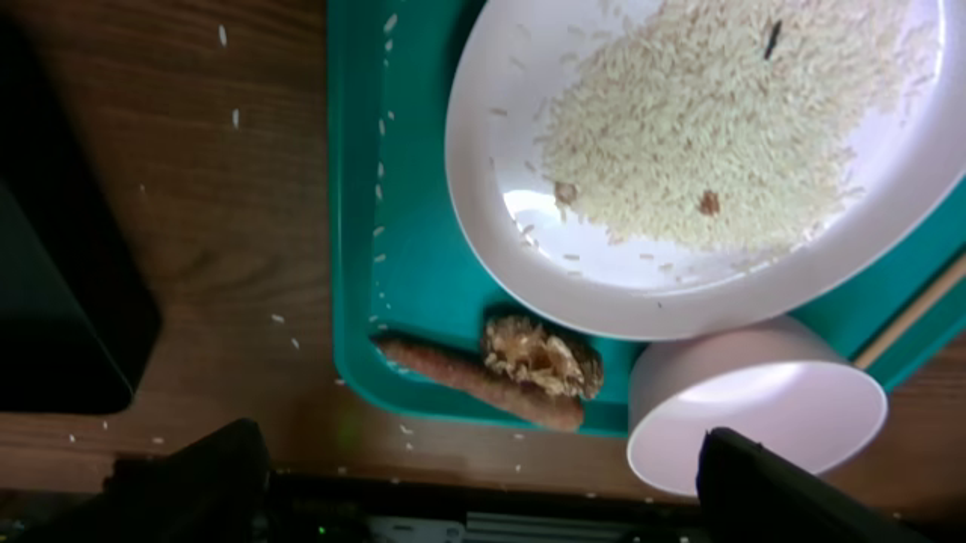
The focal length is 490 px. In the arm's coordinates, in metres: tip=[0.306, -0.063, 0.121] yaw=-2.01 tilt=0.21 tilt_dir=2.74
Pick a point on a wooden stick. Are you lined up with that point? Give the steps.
Wooden stick: pixel (900, 322)
Going straight down, the gripper lands at: (481, 168)
Offset right in the picture ~ 0.217 m
Offset up in the picture ~ -0.087 m
Picture right, in the arm's axes = (cos(yaw), sin(yaw)) = (cos(-2.01), sin(-2.01)) = (-0.425, -0.905)
Picture up, in the arm's axes = (-sin(yaw), cos(yaw)) = (0.905, -0.425)
Move = offset right * picture right + offset up * picture up = 0.217 * (-0.425, -0.905) + (-0.087) * (0.905, -0.425) = (-0.171, -0.159) m
New position = tip + move = (0.306, -0.063) + (-0.171, -0.159) = (0.135, -0.222) m
Length of the move = sqrt((-0.171)**2 + (-0.159)**2) = 0.233 m
Lined up (within 0.02 m)? 0.233 >= 0.02, so no
